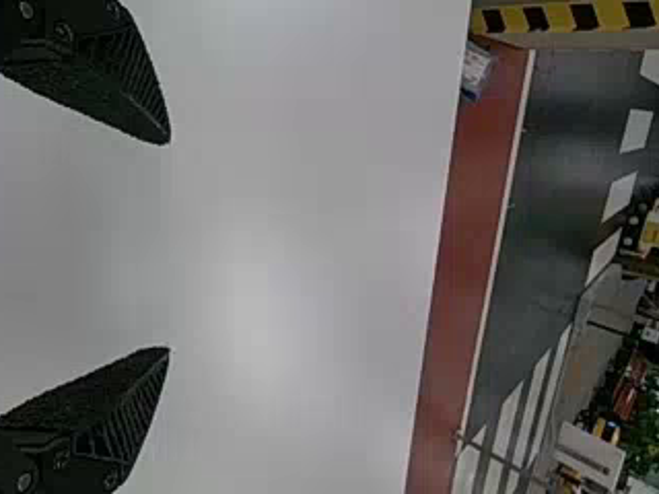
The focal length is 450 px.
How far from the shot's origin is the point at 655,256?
737.4 centimetres

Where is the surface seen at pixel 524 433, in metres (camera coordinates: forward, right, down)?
(5.317, 2.360, 2.262)

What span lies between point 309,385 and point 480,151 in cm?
237.4

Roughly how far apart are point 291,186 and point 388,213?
0.155 m

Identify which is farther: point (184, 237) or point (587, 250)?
point (587, 250)

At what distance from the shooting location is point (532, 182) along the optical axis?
3353 millimetres

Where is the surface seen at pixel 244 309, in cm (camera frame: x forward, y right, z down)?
(37.6, -7.1, 5.3)

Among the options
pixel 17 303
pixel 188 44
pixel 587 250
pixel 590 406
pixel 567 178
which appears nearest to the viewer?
pixel 17 303

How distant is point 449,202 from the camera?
2.422 meters

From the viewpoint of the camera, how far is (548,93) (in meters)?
3.135

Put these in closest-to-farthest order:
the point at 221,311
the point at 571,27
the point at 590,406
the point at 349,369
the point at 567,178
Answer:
the point at 221,311 → the point at 349,369 → the point at 571,27 → the point at 567,178 → the point at 590,406

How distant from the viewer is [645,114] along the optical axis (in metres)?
6.188

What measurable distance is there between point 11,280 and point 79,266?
3.4 cm

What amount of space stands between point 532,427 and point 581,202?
2.901 meters

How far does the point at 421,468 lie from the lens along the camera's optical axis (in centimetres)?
314.4

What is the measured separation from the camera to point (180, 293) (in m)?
0.326

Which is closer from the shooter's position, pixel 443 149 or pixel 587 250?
pixel 443 149

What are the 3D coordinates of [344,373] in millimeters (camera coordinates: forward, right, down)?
(516, 18, 147)

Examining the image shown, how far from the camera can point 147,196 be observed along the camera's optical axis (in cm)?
29.0

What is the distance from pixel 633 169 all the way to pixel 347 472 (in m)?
7.591

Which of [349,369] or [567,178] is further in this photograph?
[567,178]

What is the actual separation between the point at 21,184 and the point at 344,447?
469mm

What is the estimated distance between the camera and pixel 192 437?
0.371 metres
